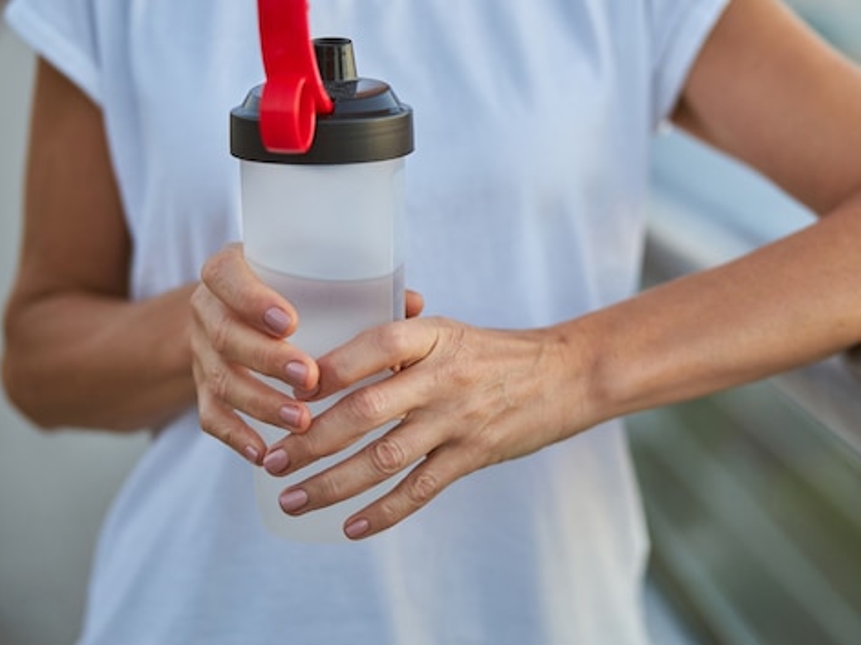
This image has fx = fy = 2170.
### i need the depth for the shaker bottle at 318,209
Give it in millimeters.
~1058 millimeters

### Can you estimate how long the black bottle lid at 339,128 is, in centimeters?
~8.7 centimeters

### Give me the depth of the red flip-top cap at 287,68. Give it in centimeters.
~101.5 centimeters

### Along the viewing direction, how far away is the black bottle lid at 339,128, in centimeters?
~102.4 centimeters

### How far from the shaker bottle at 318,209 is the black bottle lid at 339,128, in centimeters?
~5.2 centimeters

